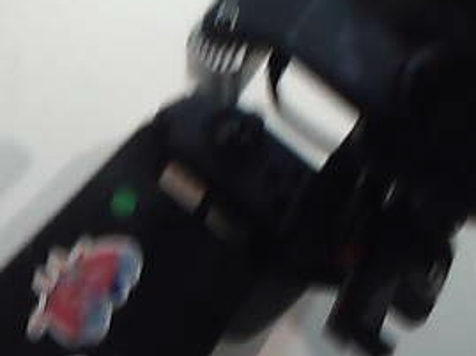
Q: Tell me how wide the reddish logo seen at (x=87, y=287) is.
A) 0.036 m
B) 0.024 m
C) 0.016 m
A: A
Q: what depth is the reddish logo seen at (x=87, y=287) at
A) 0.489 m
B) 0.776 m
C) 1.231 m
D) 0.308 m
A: D
